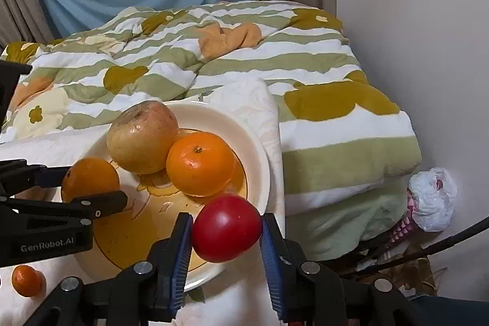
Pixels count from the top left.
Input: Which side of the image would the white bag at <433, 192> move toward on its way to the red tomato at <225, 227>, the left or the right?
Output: left
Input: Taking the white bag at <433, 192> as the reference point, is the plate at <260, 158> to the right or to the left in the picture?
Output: left
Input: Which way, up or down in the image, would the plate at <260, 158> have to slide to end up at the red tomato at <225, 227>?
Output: down
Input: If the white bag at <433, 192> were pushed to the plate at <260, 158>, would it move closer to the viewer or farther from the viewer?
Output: closer
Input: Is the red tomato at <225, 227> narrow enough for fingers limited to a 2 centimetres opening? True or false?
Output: false
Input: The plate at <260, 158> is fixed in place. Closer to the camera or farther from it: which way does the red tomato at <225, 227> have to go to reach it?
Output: farther
